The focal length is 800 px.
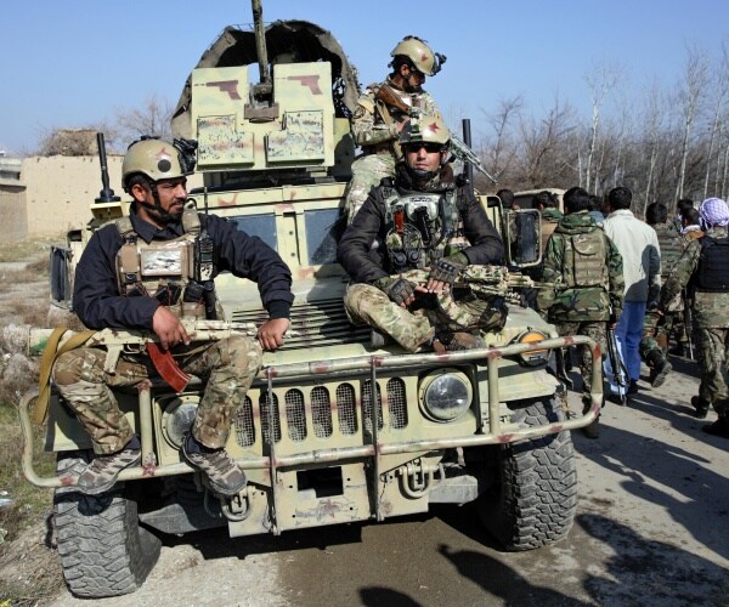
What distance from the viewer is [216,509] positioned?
372cm

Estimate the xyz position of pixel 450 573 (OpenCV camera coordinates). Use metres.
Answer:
(0.41, 1.30, 3.86)

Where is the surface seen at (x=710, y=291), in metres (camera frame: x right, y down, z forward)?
(2.55, -0.09, 5.91)

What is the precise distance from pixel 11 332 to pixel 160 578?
229 inches

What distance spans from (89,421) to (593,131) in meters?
30.0

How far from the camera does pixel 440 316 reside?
3875 mm

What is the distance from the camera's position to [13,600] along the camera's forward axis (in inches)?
151

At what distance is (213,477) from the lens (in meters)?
3.33

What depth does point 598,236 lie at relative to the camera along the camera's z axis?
20.2ft

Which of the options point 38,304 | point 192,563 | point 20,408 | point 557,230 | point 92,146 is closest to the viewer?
point 20,408

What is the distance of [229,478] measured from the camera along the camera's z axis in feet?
11.0

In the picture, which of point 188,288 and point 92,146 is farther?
point 92,146

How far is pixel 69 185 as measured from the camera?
25.9 metres

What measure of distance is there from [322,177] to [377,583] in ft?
9.51

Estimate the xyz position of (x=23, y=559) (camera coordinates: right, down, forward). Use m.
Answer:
(-1.81, 1.36, 4.25)

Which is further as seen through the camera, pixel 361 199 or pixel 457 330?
pixel 361 199

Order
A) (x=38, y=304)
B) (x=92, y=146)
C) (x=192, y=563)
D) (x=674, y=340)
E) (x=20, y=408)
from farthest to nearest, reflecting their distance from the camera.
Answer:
1. (x=92, y=146)
2. (x=38, y=304)
3. (x=674, y=340)
4. (x=192, y=563)
5. (x=20, y=408)

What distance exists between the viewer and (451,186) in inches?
172

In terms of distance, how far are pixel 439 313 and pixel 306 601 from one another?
4.84ft

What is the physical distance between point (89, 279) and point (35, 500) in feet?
7.54

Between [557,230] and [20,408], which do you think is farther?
[557,230]

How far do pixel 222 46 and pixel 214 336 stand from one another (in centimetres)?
378

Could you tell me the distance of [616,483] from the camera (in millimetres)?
4945
